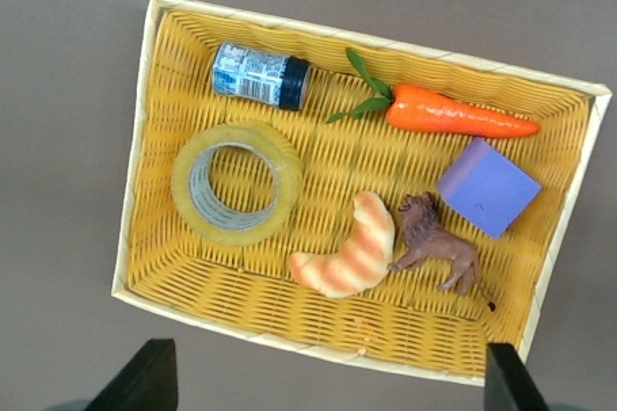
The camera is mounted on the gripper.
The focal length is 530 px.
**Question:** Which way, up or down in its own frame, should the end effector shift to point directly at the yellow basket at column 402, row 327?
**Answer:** down

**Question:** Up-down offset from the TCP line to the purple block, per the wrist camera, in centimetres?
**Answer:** up: 0.8

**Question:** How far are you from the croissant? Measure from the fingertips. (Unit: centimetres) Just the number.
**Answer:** 34.1

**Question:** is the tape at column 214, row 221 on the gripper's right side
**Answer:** no

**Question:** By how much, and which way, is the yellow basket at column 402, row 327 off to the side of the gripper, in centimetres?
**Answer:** right: 4.5

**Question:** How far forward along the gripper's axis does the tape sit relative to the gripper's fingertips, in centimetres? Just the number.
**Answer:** 31.6

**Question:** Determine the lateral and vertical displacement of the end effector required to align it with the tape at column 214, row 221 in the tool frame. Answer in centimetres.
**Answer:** left: 12.9; down: 3.0

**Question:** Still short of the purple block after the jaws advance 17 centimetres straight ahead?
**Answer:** yes

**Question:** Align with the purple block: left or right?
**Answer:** right

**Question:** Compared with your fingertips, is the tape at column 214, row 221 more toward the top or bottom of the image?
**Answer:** top

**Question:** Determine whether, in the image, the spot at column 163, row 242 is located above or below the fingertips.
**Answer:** above

